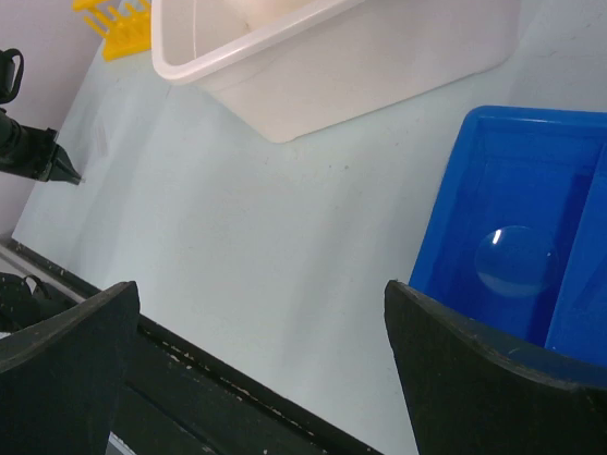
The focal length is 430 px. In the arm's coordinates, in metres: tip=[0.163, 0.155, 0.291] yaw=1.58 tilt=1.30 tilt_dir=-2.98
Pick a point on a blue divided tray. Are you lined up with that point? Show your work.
Blue divided tray: pixel (513, 254)
Where the gripper would land if lowered vertically: (422, 358)
Offset right in the picture ≈ 0.087 m
Offset up in the picture ≈ 0.078 m
Picture right, in the arm's axes = (cos(yaw), sin(yaw)) = (cos(1.58), sin(1.58)) = (-0.009, 1.000)
Picture up, in the arm's axes = (-sin(yaw), cos(yaw)) = (-1.000, -0.009)
Move = offset right × picture right + offset up × picture up = 0.087 × (-0.009, 1.000) + 0.078 × (-1.000, -0.009) = (-0.079, 0.086) m
New position = tip + move = (0.163, 0.155) + (-0.079, 0.086) = (0.084, 0.241) m
Distance to move = √((-0.079)² + 0.086²) = 0.117 m
Lined up (within 0.02 m)? 0.117 ≥ 0.02, so no
